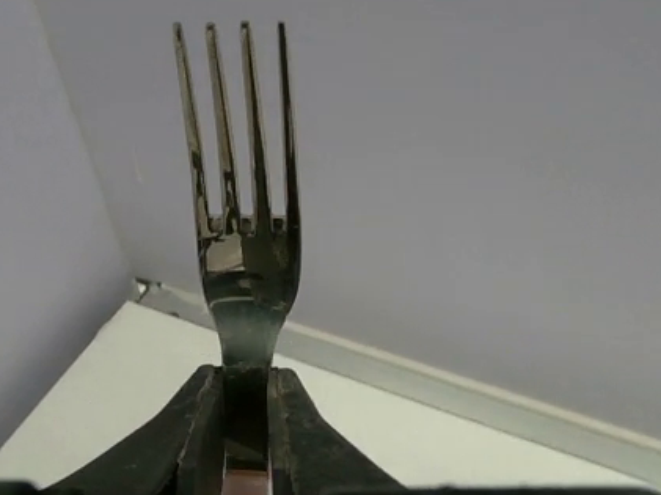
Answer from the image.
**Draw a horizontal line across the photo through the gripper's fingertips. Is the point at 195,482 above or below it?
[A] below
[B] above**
A

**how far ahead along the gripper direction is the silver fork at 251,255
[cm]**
1.7 cm

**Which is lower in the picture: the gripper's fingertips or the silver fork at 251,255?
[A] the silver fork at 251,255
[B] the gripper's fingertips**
B

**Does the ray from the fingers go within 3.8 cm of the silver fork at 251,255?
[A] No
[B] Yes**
B

